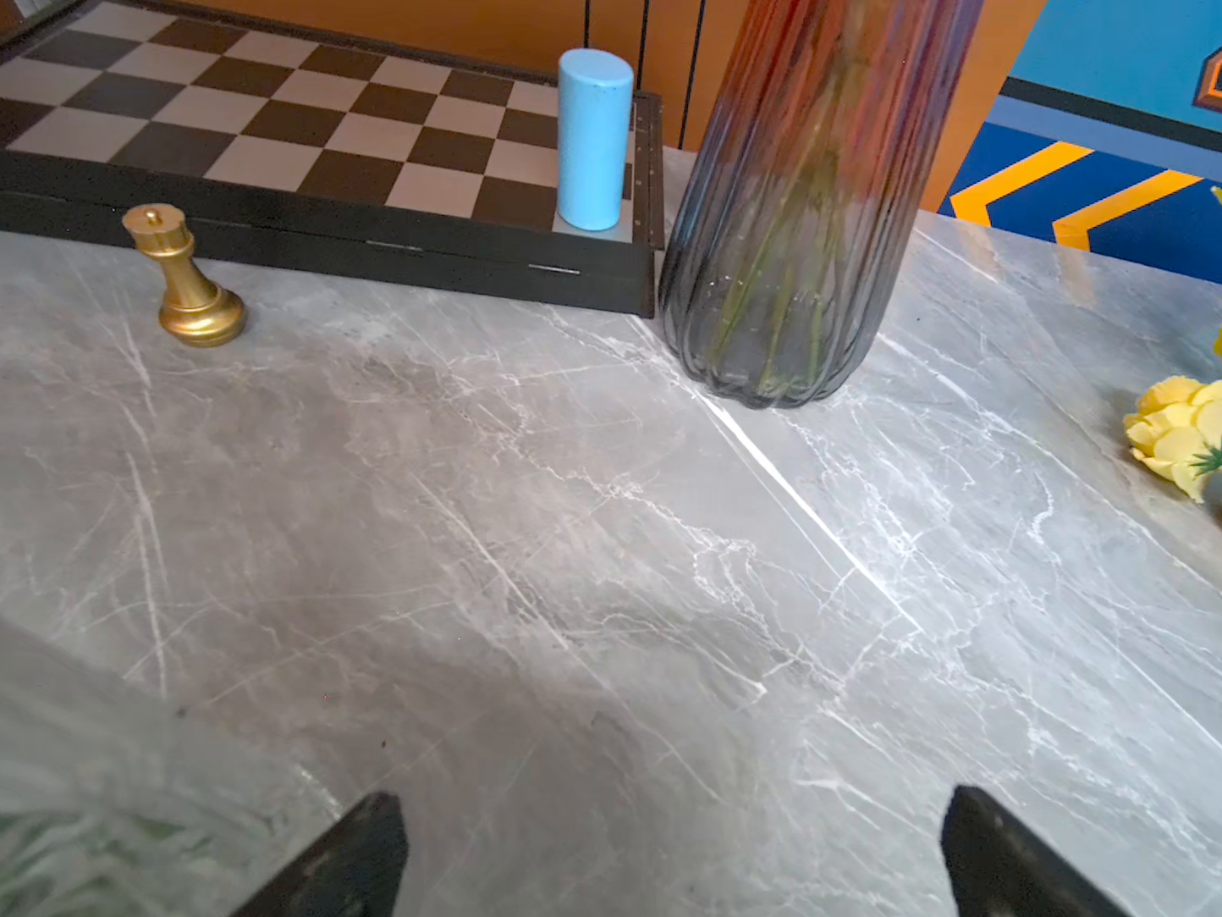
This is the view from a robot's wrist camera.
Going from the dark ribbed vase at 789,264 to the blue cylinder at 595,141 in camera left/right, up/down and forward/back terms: 0.08 m to the left, 0.05 m up and 0.02 m forward.
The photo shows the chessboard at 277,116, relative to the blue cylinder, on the left.
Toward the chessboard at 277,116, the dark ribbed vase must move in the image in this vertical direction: up.
